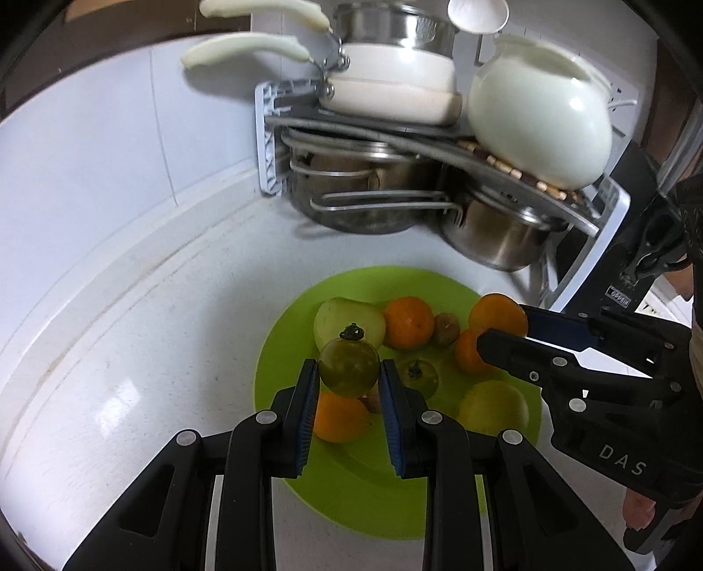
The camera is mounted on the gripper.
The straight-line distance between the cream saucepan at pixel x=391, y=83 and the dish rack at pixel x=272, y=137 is 6.4in.
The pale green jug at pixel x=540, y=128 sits 5.5in from the camera.
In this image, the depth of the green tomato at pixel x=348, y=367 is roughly 4.4in.
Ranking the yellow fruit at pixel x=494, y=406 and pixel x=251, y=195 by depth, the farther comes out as pixel x=251, y=195.
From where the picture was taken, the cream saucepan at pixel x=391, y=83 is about 7.8in away.
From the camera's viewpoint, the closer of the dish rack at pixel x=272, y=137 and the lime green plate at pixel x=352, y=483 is the lime green plate.
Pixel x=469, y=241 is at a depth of 11.4in.
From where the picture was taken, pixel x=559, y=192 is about 6.9in away.
